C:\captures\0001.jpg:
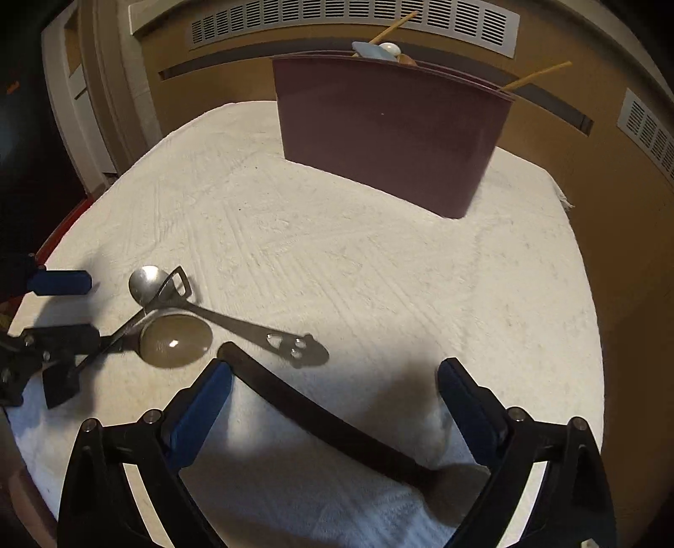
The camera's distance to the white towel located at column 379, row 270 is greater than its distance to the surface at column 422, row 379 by 1.5 inches.
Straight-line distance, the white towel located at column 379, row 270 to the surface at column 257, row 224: 3.5 inches.
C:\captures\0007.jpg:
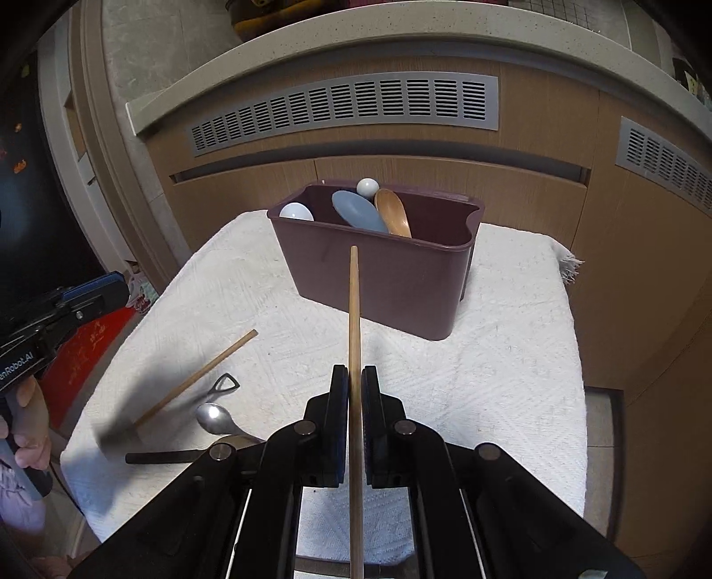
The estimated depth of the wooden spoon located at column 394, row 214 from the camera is 9.5 inches.
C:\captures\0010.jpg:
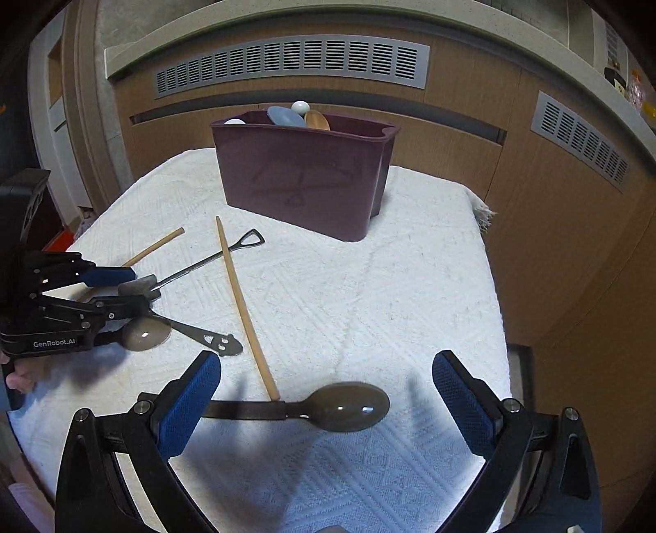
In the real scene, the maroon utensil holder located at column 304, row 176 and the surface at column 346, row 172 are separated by 1.6 inches, point to point.
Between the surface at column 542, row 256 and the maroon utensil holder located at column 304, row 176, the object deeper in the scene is the surface at column 542, row 256.
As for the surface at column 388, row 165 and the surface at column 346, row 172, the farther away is the surface at column 388, row 165.
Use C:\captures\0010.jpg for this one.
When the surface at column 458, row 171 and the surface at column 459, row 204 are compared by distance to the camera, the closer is the surface at column 459, row 204.
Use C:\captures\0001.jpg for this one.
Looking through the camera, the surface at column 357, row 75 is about 5.1 inches away.
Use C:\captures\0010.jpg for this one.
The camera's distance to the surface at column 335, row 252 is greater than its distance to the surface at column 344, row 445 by 4.4 inches.
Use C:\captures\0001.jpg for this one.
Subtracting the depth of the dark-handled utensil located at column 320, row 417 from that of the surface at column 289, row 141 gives 4.1 inches.
